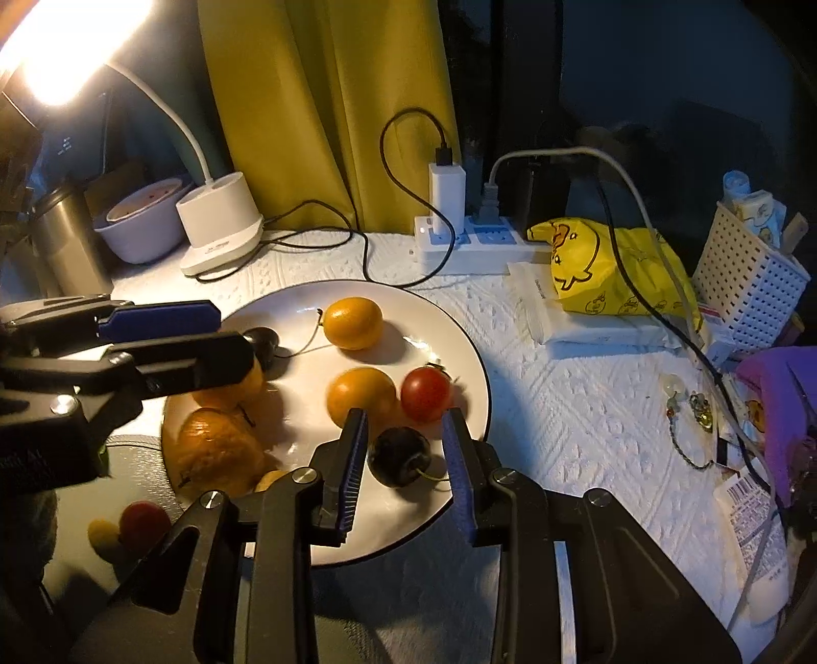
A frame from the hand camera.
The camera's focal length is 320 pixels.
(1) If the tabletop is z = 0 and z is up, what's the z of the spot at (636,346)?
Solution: 0.0 inches
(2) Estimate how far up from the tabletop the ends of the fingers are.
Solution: 1.3 inches
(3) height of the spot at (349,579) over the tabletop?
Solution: 0.0 inches
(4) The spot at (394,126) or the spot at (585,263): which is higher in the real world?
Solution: the spot at (394,126)
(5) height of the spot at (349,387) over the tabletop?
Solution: 1.3 inches
